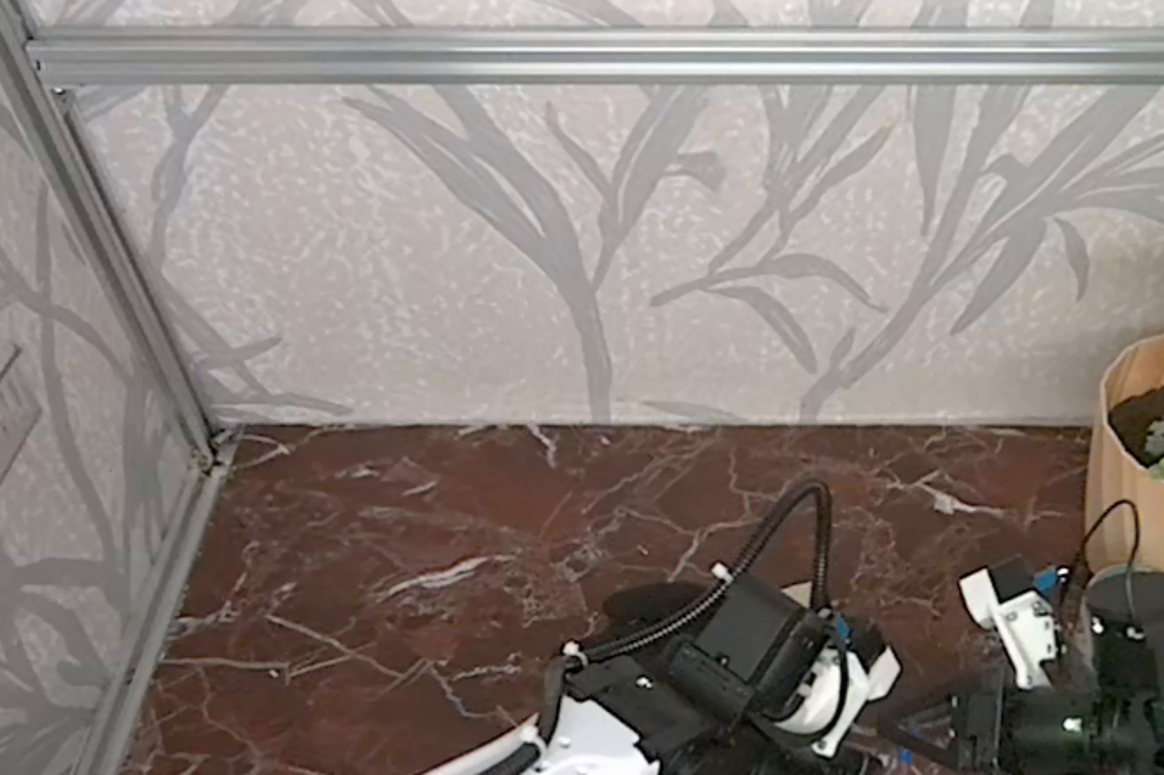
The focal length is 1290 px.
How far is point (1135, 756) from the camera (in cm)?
71.9
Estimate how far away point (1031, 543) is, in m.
1.152
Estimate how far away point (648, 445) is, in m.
1.227
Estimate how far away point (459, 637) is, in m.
1.086
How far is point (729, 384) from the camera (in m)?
1.235
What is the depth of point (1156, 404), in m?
1.087
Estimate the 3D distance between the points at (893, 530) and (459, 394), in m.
0.440
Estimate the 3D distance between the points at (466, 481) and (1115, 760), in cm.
68.1
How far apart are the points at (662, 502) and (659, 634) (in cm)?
49.3
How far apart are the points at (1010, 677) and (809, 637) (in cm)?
17.0
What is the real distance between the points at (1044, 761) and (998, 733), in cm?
3.6
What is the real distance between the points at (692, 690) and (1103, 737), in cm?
25.8
